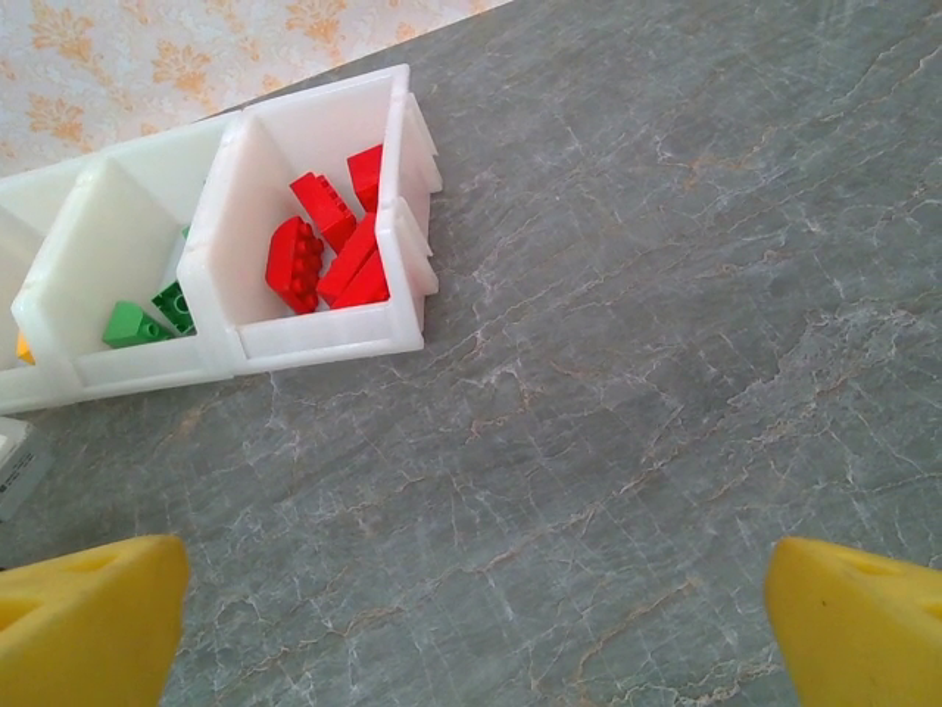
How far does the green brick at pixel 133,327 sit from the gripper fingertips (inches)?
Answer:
14.3 in
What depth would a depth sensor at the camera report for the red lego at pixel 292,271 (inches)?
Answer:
14.1 in
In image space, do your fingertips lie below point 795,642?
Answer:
No
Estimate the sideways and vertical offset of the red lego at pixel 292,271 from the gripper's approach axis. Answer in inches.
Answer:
Left: 4.5 in, down: 1.6 in
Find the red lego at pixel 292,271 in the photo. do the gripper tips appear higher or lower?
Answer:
Lower
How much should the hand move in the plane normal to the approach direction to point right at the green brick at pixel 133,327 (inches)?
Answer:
Left: 8.9 in, down: 3.1 in
